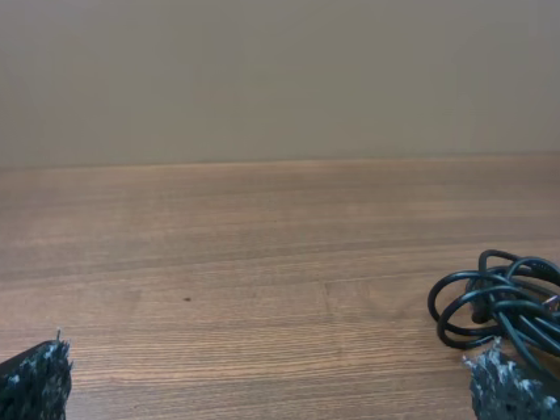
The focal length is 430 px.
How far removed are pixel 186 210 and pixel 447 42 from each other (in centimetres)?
40.5

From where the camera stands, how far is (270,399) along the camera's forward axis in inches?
10.97

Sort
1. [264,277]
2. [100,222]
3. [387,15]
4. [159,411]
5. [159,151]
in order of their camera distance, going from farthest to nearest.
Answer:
[159,151] > [387,15] > [100,222] > [264,277] > [159,411]

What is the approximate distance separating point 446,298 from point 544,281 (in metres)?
0.10

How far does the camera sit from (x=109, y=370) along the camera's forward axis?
298mm

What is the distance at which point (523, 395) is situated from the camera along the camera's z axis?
7.8cm

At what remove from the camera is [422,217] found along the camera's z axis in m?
0.49

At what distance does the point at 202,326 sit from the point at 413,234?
0.25 metres

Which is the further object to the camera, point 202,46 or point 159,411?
point 202,46

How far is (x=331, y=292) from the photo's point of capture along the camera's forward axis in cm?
37.4

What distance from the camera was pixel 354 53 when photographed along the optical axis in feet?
1.85

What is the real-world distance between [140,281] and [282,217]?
0.570ft

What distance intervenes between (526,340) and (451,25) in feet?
1.43

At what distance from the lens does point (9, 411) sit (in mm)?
74

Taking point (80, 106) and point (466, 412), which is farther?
point (80, 106)

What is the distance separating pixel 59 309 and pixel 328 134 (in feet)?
1.36

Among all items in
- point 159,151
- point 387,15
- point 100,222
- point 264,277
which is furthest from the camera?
point 159,151

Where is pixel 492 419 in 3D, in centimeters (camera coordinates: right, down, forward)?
(4.5, 4.4, 8.9)

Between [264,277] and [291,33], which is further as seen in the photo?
[291,33]

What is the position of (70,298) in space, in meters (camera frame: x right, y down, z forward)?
(-0.182, 0.077, 0.364)

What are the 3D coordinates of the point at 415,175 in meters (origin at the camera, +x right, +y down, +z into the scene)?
(0.185, -0.047, 0.584)

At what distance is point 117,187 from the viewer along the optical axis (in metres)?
0.55

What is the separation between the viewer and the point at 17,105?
1.845 ft
